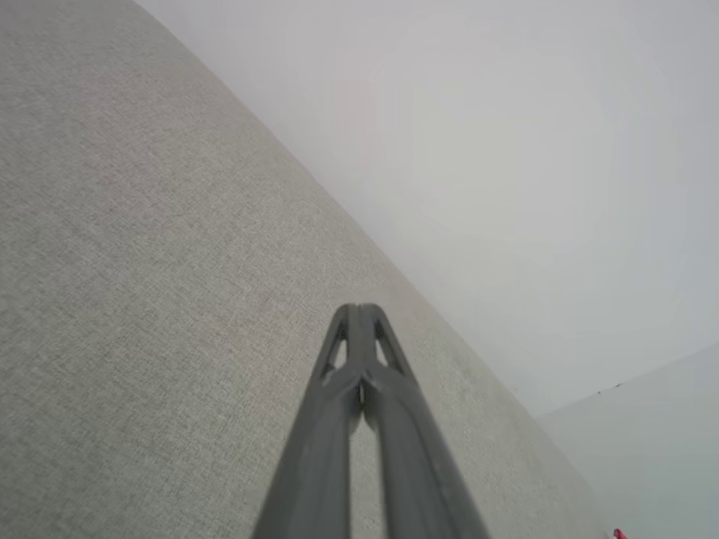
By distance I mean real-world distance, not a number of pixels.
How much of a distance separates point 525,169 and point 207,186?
48.9 centimetres

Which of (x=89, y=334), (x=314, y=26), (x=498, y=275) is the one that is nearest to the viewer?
(x=89, y=334)

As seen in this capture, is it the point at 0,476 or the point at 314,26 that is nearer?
the point at 0,476

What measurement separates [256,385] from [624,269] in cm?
68.7

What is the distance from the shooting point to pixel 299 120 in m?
0.590

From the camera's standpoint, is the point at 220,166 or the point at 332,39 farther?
the point at 332,39

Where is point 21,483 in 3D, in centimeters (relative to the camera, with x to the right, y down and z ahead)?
(-12.1, 7.7, 13.8)

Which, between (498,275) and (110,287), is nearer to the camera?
(110,287)

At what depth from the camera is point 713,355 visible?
0.753 meters

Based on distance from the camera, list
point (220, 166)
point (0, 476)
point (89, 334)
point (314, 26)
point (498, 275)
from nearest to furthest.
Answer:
1. point (0, 476)
2. point (89, 334)
3. point (220, 166)
4. point (314, 26)
5. point (498, 275)

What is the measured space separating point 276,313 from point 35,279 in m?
0.124

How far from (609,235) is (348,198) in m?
0.432

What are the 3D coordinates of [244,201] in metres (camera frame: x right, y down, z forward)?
(-0.086, -0.052, 0.294)

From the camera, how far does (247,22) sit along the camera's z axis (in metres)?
0.523

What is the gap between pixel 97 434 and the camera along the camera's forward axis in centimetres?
15.9

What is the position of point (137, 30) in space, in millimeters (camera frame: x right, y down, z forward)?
(-203, -220, 346)

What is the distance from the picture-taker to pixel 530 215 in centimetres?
63.2

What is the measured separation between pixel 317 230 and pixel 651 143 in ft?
1.713

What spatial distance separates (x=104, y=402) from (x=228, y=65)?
1.756 ft

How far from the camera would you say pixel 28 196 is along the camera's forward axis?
0.594 feet

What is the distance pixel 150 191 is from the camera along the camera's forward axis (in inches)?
9.28

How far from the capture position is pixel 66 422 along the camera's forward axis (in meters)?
0.154

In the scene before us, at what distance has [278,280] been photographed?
27.0cm
